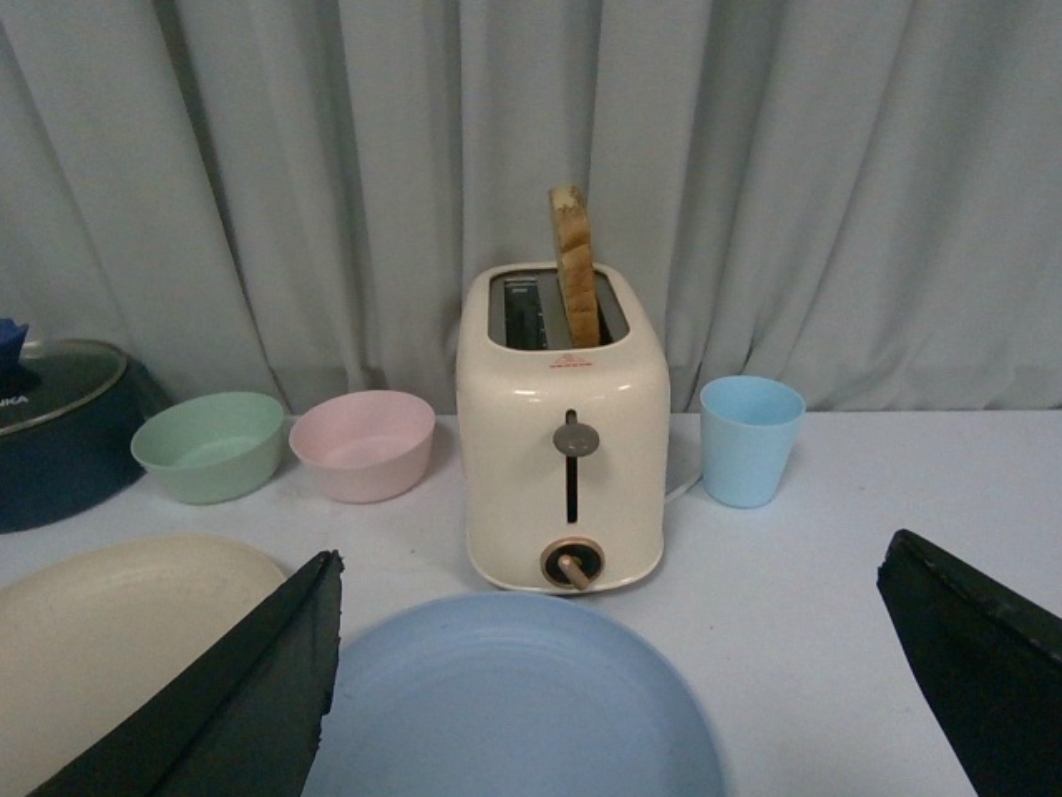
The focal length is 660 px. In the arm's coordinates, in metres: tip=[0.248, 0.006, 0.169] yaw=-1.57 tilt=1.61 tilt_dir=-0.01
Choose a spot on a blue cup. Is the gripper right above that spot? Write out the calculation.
Blue cup: at (739, 464)
Going straight down, the gripper lands: below the image
Gap right in the image ≈ 0.141 m
Gap up in the image ≈ 0.338 m
Image right, in the arm's axes = (cos(yaw), sin(yaw)) = (cos(-1.57), sin(-1.57)) = (0.001, -1.000)
Image up, in the arm's axes = (-sin(yaw), cos(yaw)) = (1.000, 0.001)
Move = gap right * image right + gap up * image up = 0.141 * (0.001, -1.000) + 0.338 * (1.000, 0.001) = (0.338, -0.141) m
Goal = tip + move = (0.248, 0.006) + (0.338, -0.141) = (0.586, -0.135) m
Distance to move = sqrt(0.338^2 + (-0.141)^2) = 0.366 m
Lined up (within 0.02 m)? 0.366 >= 0.02, so no
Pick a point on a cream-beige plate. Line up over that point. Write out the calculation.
Cream-beige plate: at (102, 626)
Going straight down, the gripper lands: below the image
Gap right in the image ≈ -0.290 m
Gap up in the image ≈ 0.227 m
Image right, in the arm's axes = (cos(yaw), sin(yaw)) = (cos(-1.57), sin(-1.57)) = (0.001, -1.000)
Image up, in the arm's axes = (-sin(yaw), cos(yaw)) = (1.000, 0.001)
Move = gap right * image right + gap up * image up = -0.290 * (0.001, -1.000) + 0.227 * (1.000, 0.001) = (0.227, 0.290) m
Goal = tip + move = (0.248, 0.006) + (0.227, 0.290) = (0.475, 0.296) m
Distance to move = sqrt(0.227^2 + 0.290^2) = 0.368 m
Lined up before the move (within 0.02 m)? 0.368 >= 0.02, so no
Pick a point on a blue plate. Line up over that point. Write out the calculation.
Blue plate: at (488, 693)
Going straight down, the gripper lands: below the image
Gap right in the image ≈ -0.039 m
Gap up in the image ≈ 0.174 m
Image right, in the arm's axes = (cos(yaw), sin(yaw)) = (cos(-1.57), sin(-1.57)) = (0.001, -1.000)
Image up, in the arm's axes = (-sin(yaw), cos(yaw)) = (1.000, 0.001)
Move = gap right * image right + gap up * image up = -0.039 * (0.001, -1.000) + 0.174 * (1.000, 0.001) = (0.174, 0.039) m
Goal = tip + move = (0.248, 0.006) + (0.174, 0.039) = (0.422, 0.045) m
Distance to move = sqrt(0.174^2 + 0.039^2) = 0.178 m
Lined up before the move (within 0.02 m)? 0.178 >= 0.02, so no
